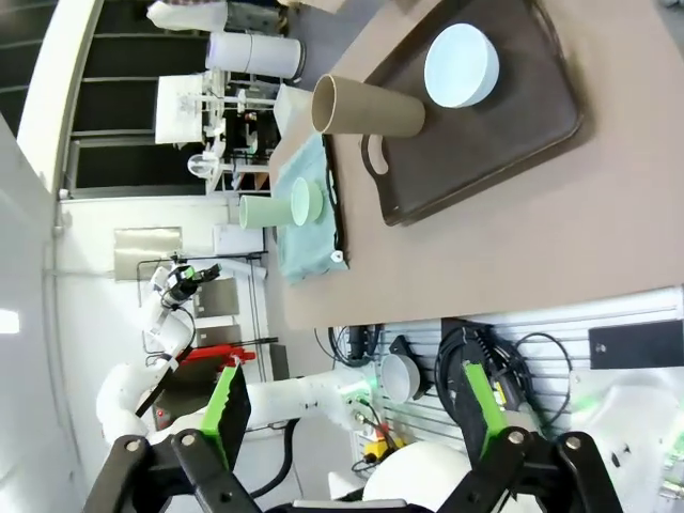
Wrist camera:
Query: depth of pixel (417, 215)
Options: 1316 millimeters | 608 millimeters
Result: 608 millimeters
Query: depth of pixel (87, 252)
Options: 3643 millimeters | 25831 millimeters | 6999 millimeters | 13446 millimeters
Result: 3643 millimeters
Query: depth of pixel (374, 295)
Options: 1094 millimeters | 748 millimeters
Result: 748 millimeters
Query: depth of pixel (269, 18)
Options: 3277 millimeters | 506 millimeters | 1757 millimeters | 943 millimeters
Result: 3277 millimeters
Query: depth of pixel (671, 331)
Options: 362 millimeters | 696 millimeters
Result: 362 millimeters
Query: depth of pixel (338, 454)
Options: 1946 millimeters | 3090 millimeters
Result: 3090 millimeters
